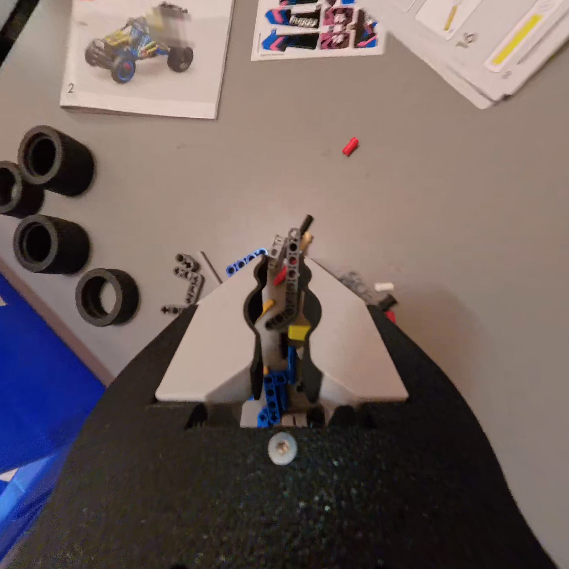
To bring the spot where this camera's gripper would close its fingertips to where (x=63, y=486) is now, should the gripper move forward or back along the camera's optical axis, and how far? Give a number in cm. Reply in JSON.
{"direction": "back", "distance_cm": 10.5}

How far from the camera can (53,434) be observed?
13.7 cm

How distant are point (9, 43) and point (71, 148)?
144mm

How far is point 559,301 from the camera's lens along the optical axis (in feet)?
0.419

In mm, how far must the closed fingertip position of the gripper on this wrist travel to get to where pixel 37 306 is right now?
216

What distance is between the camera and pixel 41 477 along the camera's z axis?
0.139 metres

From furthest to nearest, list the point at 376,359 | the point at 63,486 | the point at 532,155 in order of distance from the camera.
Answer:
the point at 532,155
the point at 376,359
the point at 63,486

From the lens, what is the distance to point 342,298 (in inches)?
3.95

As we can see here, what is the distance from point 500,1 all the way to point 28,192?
0.328 metres

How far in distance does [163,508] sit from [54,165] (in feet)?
0.731

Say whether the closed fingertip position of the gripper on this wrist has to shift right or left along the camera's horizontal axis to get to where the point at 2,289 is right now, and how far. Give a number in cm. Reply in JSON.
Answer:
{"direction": "left", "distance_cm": 23.0}

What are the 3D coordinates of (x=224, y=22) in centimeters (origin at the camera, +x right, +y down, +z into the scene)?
(-4.1, -17.9, 16.3)

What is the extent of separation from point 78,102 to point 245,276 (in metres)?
0.205

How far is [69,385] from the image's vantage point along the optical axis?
0.551 feet

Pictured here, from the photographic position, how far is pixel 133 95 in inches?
6.94

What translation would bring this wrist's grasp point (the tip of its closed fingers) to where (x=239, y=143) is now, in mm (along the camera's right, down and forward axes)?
(-31, -82, 11)

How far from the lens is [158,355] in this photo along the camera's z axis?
7.5 cm

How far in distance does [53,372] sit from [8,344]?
0.033m

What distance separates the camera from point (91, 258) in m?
0.189

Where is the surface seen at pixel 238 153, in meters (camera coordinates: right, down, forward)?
(-0.031, -0.090, 0.164)

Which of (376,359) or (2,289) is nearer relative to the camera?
(376,359)

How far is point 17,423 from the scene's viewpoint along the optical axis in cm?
13.1

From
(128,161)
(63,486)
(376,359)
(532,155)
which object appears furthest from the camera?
(128,161)

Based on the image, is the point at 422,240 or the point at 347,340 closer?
the point at 347,340

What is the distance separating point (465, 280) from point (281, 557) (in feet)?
0.496

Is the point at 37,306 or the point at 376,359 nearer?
the point at 376,359

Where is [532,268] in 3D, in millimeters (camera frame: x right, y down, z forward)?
(135, -9, 130)
